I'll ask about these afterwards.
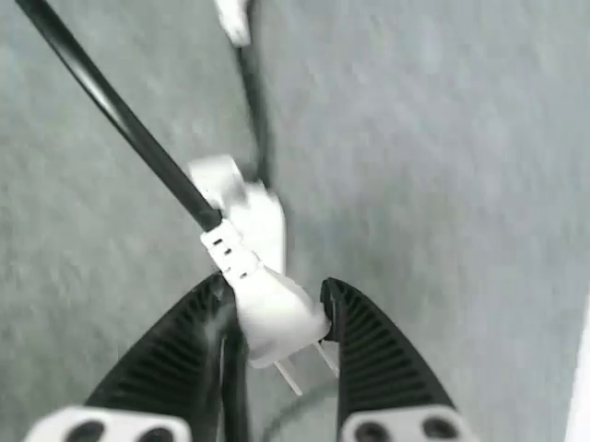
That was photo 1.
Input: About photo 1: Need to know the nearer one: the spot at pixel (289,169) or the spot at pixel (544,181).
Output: the spot at pixel (289,169)
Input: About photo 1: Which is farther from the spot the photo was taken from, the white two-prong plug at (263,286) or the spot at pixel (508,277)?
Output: the spot at pixel (508,277)
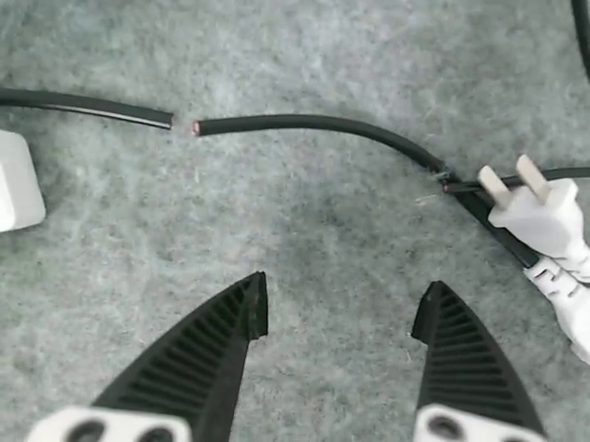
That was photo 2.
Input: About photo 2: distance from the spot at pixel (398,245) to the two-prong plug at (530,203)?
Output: 4.2 cm
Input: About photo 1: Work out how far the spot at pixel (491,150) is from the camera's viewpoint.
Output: 28.0 cm
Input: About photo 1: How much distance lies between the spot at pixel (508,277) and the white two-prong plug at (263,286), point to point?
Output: 27.6 cm
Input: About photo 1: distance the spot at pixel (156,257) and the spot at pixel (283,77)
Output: 12.5 cm
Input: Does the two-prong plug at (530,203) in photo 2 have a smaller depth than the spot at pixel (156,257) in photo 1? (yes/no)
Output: yes
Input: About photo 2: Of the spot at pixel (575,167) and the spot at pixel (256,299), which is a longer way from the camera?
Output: the spot at pixel (575,167)
